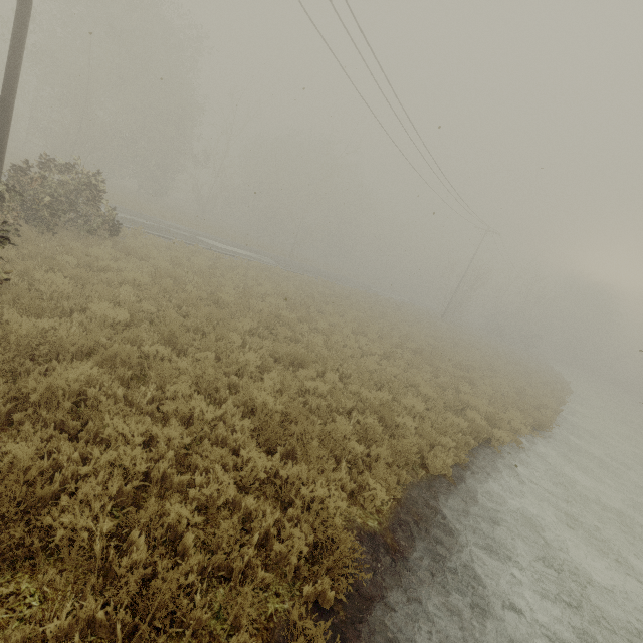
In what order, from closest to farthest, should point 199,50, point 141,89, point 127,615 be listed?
point 127,615 < point 141,89 < point 199,50

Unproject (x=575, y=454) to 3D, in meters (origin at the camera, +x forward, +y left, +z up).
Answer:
(12.80, -10.10, -5.30)

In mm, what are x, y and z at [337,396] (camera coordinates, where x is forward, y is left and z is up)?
(7723, -374, -1798)

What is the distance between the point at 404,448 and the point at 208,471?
3.88m

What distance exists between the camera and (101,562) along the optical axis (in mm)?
3072

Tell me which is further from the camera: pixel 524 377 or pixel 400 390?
pixel 524 377

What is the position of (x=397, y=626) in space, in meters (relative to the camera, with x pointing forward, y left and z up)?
(3.82, -0.90, -3.62)

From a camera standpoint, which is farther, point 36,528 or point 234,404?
point 234,404

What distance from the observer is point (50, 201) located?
11.2 metres

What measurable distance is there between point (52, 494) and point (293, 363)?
256 inches

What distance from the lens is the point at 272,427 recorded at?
221 inches

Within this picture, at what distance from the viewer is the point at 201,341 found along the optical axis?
25.2ft

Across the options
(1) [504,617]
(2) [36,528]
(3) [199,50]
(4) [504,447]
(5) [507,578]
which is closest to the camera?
(2) [36,528]

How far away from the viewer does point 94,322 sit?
22.8ft

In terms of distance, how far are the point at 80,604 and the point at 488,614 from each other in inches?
199

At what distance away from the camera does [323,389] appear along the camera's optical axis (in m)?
7.68

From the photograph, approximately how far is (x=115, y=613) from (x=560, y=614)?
6410 millimetres

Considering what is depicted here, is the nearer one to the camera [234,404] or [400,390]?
[234,404]

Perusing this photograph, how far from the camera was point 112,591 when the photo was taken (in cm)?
302
